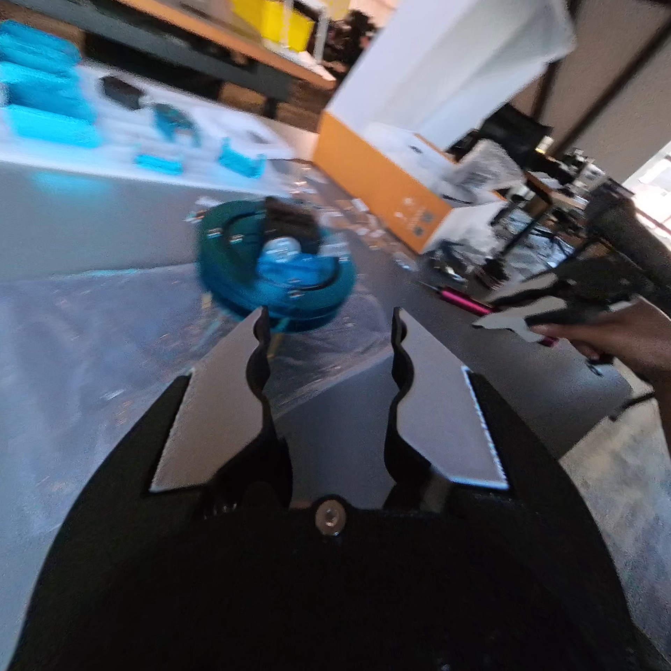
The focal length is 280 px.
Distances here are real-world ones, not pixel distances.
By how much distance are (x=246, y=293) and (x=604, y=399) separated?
0.546m

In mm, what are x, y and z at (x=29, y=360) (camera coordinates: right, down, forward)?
(-184, 15, 169)

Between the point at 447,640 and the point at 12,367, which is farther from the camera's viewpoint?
the point at 12,367

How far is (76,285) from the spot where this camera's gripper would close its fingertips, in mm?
201

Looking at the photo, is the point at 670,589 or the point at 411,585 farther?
the point at 670,589

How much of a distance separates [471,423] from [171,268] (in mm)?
269

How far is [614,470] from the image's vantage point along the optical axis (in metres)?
1.597

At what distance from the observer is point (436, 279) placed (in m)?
0.447

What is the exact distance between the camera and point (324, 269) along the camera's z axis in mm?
218

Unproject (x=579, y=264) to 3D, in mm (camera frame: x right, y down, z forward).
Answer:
(287, -83, 331)

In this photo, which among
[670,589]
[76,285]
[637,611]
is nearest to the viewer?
[76,285]

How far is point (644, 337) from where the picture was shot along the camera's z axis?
29.2 cm

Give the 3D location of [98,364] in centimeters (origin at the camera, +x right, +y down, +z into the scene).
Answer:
(-15.4, 1.9, 18.3)

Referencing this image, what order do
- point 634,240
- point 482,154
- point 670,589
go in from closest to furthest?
point 634,240, point 482,154, point 670,589

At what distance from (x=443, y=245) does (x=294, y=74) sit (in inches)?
40.52

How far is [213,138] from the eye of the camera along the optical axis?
42.5 cm

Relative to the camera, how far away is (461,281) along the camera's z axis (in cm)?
45.4

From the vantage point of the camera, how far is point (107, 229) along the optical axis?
0.251 m

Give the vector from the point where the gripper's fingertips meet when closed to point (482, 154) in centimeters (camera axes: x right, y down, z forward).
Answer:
(30.8, -36.5, 43.8)

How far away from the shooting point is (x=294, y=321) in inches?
7.69

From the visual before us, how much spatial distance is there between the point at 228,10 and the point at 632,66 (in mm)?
6301

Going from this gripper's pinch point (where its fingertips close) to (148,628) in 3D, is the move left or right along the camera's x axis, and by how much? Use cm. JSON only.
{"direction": "left", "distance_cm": 2.6}

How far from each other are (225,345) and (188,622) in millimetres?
76

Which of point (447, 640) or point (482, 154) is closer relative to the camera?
point (447, 640)

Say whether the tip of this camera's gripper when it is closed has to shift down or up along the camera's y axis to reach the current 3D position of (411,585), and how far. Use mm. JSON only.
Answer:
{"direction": "down", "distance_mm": 53}

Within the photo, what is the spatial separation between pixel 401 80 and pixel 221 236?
38.5 centimetres

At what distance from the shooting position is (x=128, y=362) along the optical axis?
0.191 meters
